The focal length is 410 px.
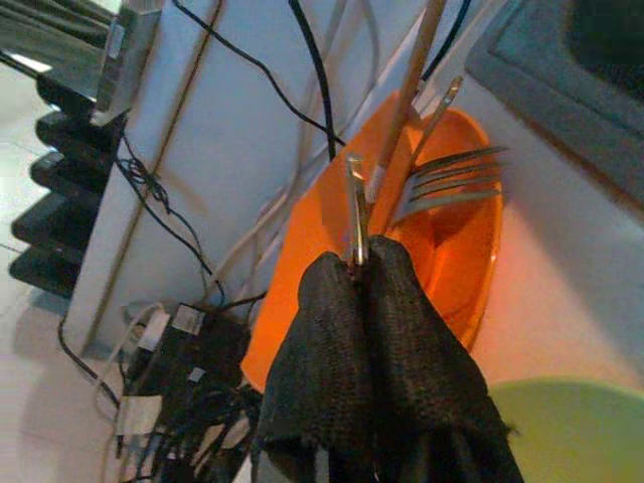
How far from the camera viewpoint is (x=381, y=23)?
1.167 feet

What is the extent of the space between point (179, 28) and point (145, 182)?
140 millimetres

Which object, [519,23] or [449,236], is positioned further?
[519,23]

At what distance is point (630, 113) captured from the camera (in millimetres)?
171

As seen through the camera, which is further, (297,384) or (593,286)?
(593,286)

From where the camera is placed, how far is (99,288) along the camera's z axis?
53.7 cm

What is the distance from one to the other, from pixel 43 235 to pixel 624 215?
2.048 ft

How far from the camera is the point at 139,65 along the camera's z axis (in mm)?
357

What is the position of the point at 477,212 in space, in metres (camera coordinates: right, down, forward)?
(0.081, -0.018, 0.213)

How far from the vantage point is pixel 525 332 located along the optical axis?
0.166 metres

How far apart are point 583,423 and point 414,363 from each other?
91mm

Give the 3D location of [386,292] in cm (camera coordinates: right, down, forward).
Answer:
(1.2, 0.8, 7.6)

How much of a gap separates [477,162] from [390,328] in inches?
7.31

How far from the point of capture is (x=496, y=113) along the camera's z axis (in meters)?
0.256

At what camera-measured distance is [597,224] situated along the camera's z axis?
15.8 centimetres

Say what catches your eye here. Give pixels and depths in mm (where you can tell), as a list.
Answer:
- thin metal utensil (357, 205): 100 mm
- orange bowl (443, 251): 229 mm
- steel fork (449, 184)

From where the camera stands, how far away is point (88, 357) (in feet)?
1.998

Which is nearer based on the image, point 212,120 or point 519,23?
point 519,23
